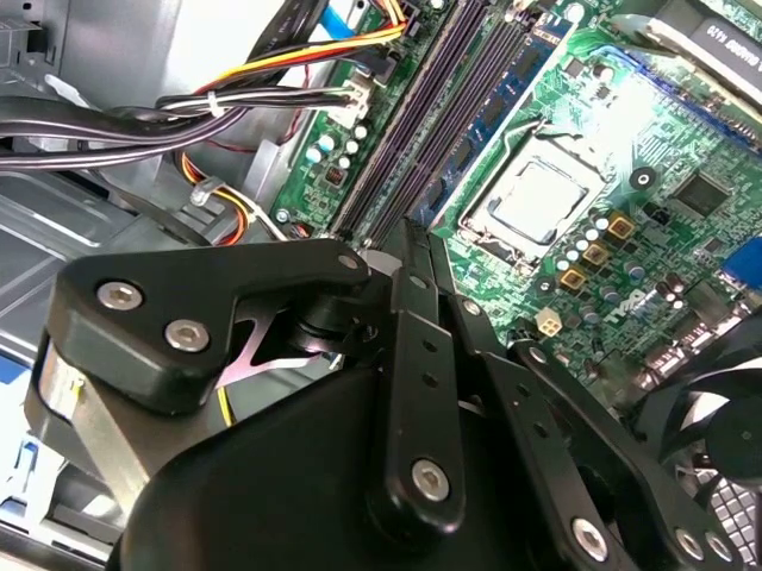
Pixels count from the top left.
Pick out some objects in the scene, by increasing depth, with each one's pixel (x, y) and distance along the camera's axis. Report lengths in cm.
black cable bundle: [145, 133], 18.6 cm
white cable connector: [66, 91], 20.3 cm
black computer fan: [704, 424], 20.7 cm
blue RAM module: [538, 50], 20.9 cm
green motherboard: [600, 220], 23.8 cm

